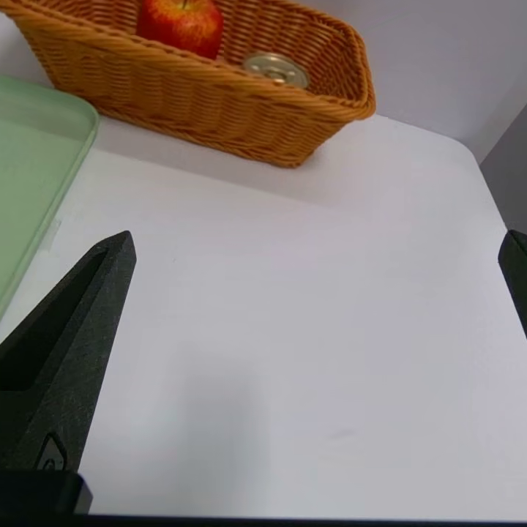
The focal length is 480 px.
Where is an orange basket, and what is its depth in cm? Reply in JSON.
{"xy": [187, 96], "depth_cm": 37.3}
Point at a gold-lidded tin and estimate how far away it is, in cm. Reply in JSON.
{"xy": [291, 72], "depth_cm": 46.3}
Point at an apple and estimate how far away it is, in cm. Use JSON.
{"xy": [181, 23], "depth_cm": 40.6}
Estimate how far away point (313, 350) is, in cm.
31.3
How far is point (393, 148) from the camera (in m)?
0.531
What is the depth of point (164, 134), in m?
0.417
